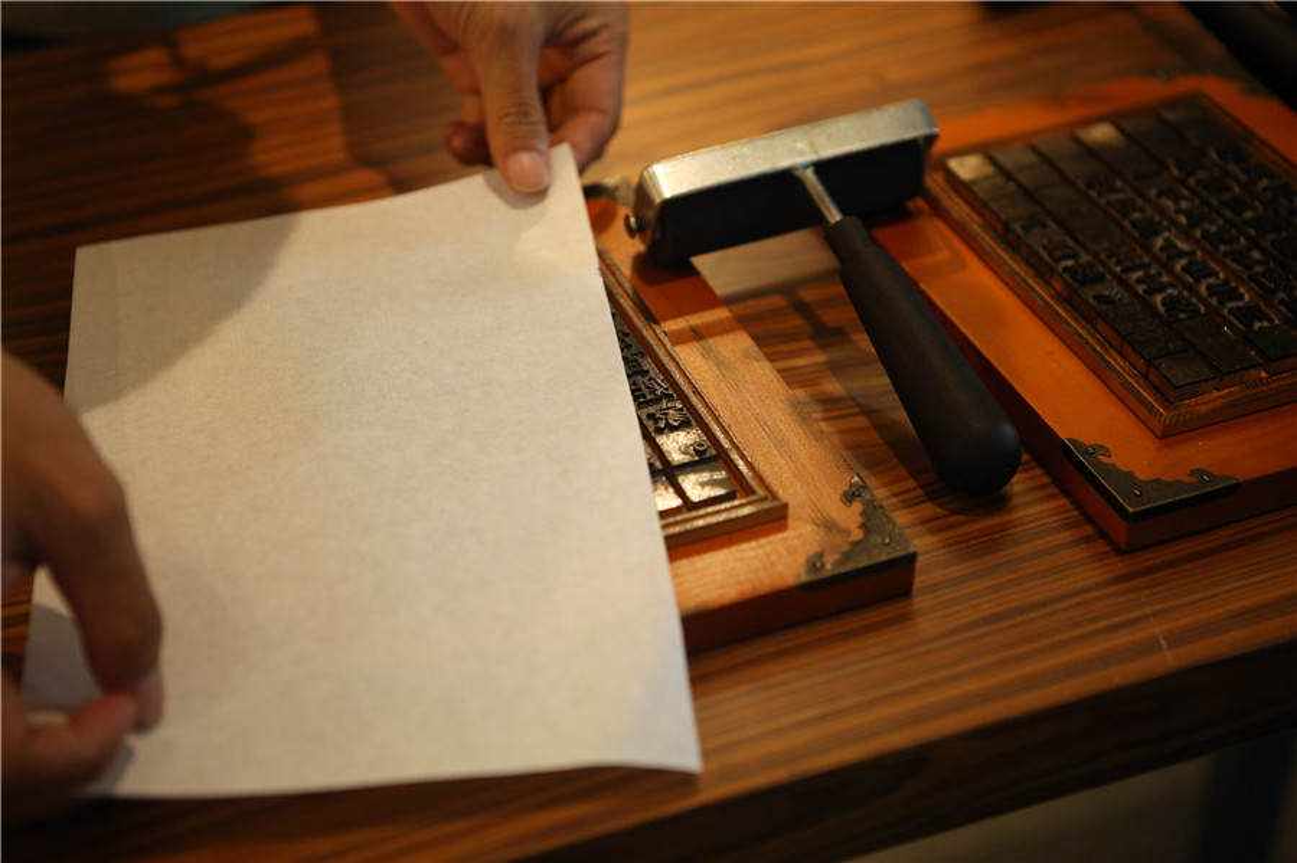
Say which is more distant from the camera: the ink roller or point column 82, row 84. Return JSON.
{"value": "point column 82, row 84"}
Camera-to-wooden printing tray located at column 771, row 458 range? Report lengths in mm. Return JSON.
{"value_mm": 567}
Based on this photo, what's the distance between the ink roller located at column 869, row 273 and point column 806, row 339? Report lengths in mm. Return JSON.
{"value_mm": 63}
